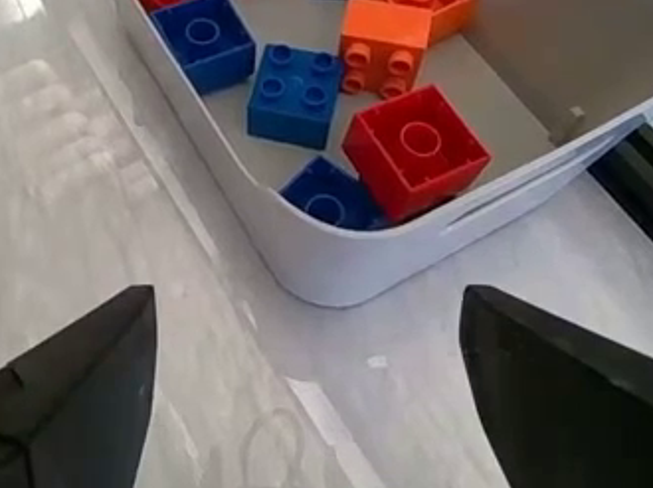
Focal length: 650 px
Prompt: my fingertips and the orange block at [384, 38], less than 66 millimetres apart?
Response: Nope

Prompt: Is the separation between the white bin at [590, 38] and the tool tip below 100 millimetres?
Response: Nope

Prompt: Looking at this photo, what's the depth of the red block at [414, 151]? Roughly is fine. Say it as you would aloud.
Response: Two hundred seven millimetres

